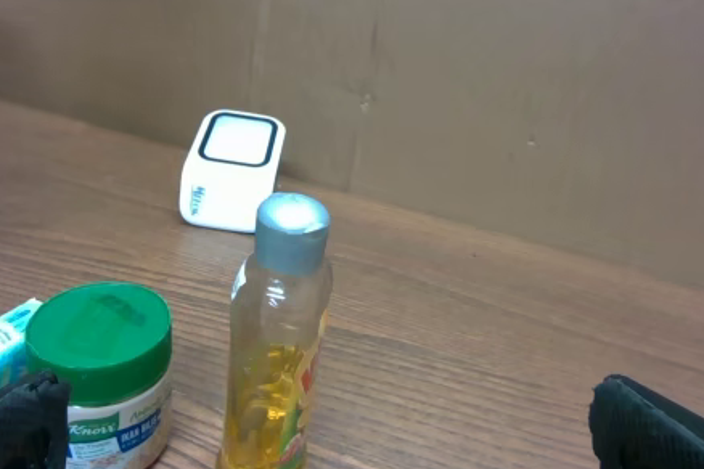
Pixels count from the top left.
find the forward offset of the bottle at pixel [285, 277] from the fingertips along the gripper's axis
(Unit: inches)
About 4.5 inches
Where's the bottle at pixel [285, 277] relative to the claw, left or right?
Left
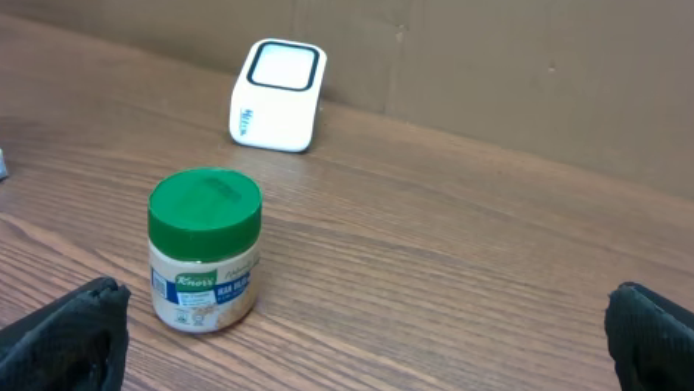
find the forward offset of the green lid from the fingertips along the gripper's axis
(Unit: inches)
About 5.9 inches
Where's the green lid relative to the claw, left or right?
Left
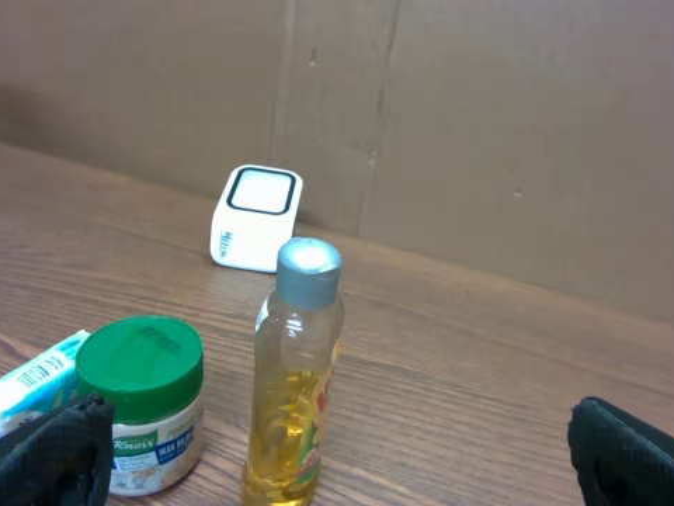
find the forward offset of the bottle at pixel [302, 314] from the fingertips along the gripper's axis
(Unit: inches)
About 4.4 inches
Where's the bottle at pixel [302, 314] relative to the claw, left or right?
Left
